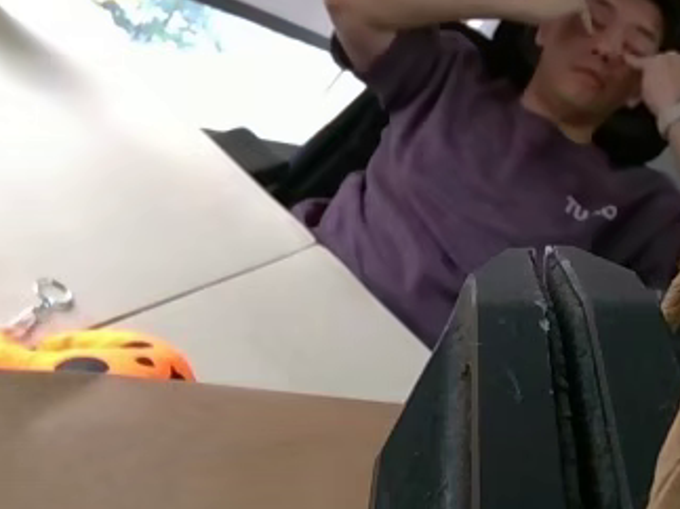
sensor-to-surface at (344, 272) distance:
71 centimeters
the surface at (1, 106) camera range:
53 centimeters
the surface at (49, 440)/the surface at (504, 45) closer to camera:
the surface at (49, 440)
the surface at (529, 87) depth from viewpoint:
96 centimeters
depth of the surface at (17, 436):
30 centimeters
